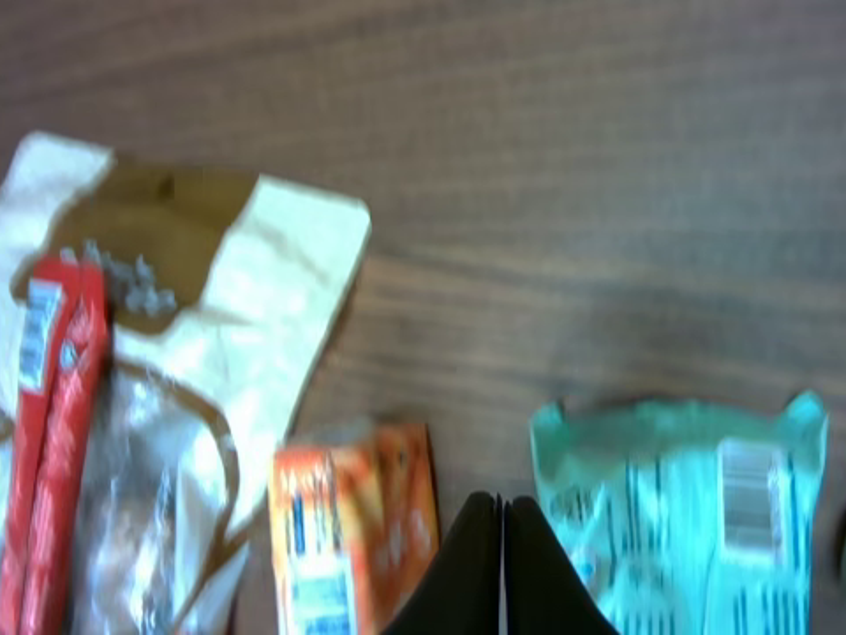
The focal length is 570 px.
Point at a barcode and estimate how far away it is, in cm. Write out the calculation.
Position in the image: (44, 291)
Edge pixels: (32, 390), (47, 281)
Size in pixels = √((47 - 32)² + (390 - 281)²) = 110 px
Real size ≈ 3.4 cm
Distance = focal length × real size / size in pixels = 570 × 3.4 / 110 = 17.6 cm
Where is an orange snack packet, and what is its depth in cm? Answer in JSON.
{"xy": [355, 521], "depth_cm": 13.8}
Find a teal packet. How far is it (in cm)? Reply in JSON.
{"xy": [679, 482], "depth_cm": 14.7}
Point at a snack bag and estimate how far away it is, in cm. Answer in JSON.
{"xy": [224, 247], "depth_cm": 18.8}
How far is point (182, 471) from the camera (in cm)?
18.6
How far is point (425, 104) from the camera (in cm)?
19.0
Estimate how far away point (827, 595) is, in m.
0.156
